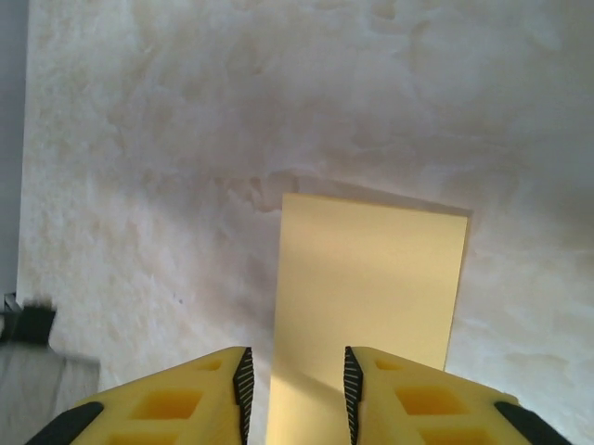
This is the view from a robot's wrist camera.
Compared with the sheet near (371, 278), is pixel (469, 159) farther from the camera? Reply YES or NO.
NO
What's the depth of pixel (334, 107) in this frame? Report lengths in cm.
19.1 cm
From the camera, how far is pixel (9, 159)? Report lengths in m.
0.571 m
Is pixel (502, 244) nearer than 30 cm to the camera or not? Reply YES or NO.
YES
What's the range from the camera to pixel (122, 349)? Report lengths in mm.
352 mm
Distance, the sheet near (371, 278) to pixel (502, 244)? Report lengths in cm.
6.1 cm
